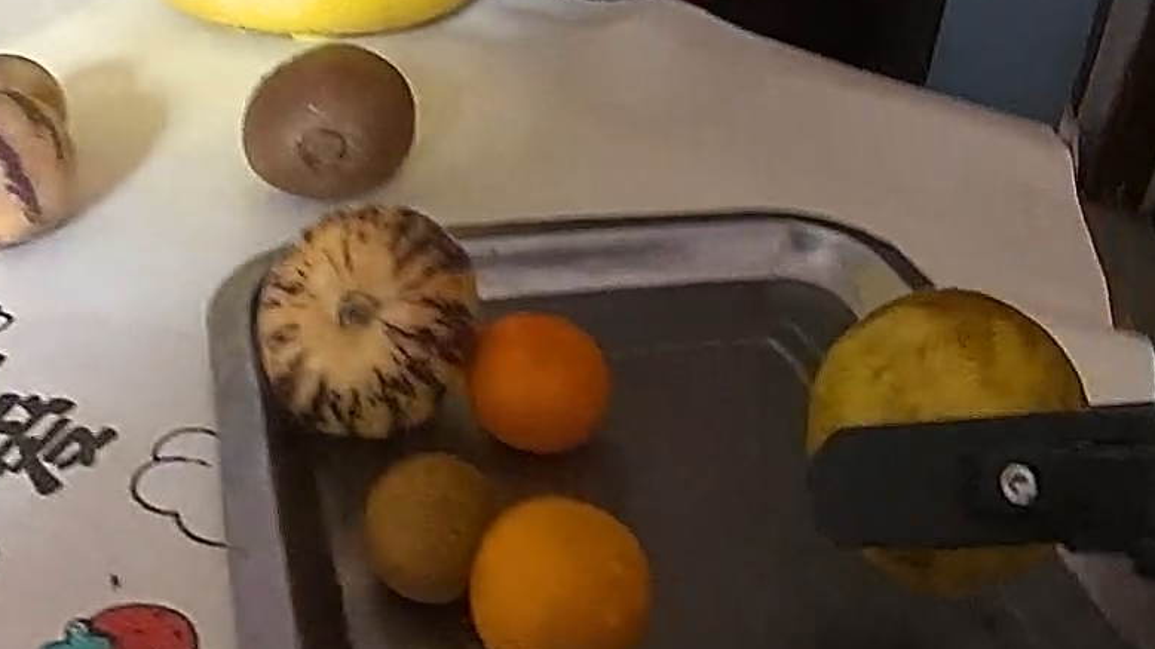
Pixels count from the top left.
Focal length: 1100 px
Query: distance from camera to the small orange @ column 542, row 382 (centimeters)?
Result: approximately 24.2 cm
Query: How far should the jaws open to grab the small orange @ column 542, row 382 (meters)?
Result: approximately 0.032 m
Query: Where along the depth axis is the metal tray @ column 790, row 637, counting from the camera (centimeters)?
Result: approximately 21.8 cm
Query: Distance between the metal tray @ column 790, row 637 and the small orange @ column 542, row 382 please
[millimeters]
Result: approximately 77 mm
